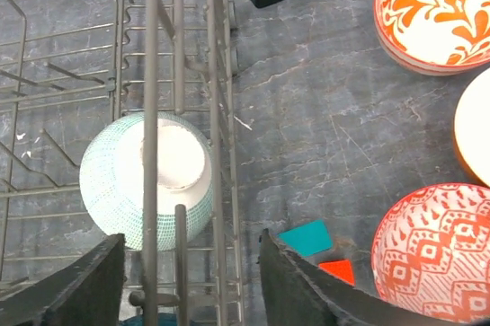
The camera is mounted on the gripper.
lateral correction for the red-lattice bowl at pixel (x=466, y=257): 0.21 m to the right.
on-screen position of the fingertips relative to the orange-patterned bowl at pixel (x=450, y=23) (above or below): Below.
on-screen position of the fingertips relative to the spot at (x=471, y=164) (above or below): Below.
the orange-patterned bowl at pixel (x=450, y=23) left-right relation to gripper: Right.
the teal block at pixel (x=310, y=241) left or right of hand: Right.
